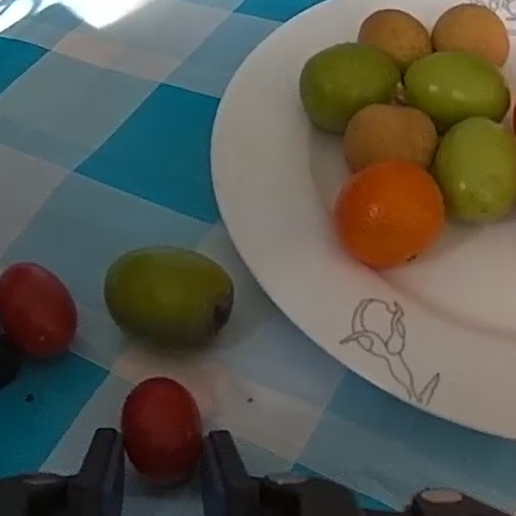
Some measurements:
<question>Taking the green fruit at 168,296 as the fixed target, in which direction, right or left, must the red cherry tomato at 35,308 travel within the frame?</question>
<answer>right</answer>
<question>Would the green fruit at 168,296 turn out narrow enough for fingers spreading to 0.06 m? Write 1 for yes and 0 for no.</question>
<answer>1</answer>
<question>With the gripper fingers opening to 0.04 m, is the red cherry tomato at 35,308 narrow enough to fit between them? Write 1 for yes and 0 for no.</question>
<answer>1</answer>
